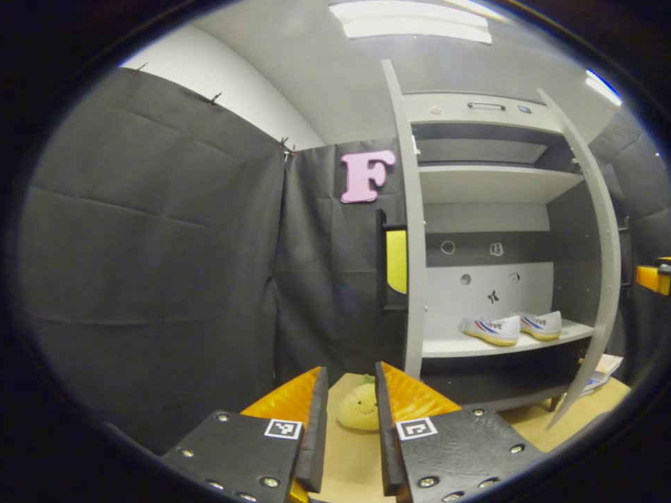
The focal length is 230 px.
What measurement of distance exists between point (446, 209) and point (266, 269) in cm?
87.2

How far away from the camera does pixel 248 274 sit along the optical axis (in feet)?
3.181

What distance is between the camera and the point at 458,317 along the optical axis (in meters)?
0.659

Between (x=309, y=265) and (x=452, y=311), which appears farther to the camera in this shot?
(x=309, y=265)

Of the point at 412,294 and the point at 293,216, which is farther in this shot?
the point at 293,216

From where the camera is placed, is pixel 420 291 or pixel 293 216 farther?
pixel 293 216

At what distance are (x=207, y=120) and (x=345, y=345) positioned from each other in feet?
4.501

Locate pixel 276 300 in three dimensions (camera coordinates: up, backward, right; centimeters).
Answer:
(-29.5, -113.5, -31.7)

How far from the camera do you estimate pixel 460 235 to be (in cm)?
67.5

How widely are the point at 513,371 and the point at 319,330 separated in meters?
0.911

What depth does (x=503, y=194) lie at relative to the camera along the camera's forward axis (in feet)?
1.776

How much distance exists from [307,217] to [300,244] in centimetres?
17.2

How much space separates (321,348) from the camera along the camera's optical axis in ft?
3.483

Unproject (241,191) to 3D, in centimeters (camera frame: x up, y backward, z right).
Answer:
(31.3, -94.0, -43.8)

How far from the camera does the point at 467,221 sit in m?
0.668

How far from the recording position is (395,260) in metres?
0.900

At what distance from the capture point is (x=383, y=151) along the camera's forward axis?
3.670 feet

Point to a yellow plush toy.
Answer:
(357, 409)
